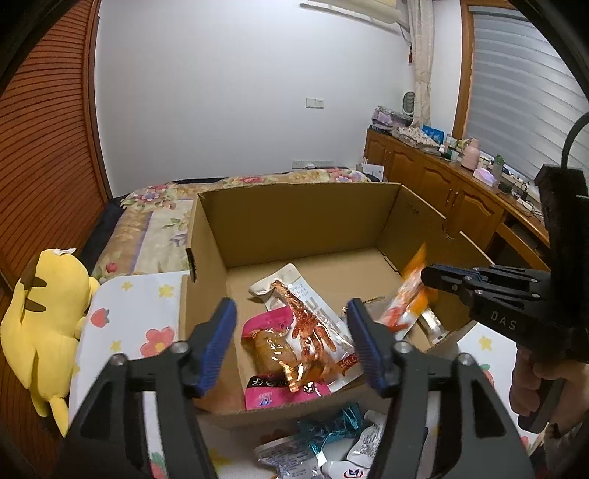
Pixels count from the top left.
Need depth of point 124,99 from the camera.
a) 27.1 ft
b) 7.4 ft
c) 14.2 ft
d) 3.9 ft
d) 3.9 ft

Give me the range from the camera to point 186,287.
a) 0.9 ft
b) 0.2 ft
c) 1.8 ft
d) 0.5 ft
d) 0.5 ft

How far away does point 341,176 sit from the point where this was shot?
a) 4.3 ft
b) 9.5 ft
a) 4.3 ft

Estimate the camera's range to point 225,84.
a) 0.7 ft
b) 2.5 ft
c) 1.3 ft
d) 4.7 ft
d) 4.7 ft

Do you think point 110,286 or point 184,173 is closer to the camera?
a) point 184,173
b) point 110,286
b) point 110,286

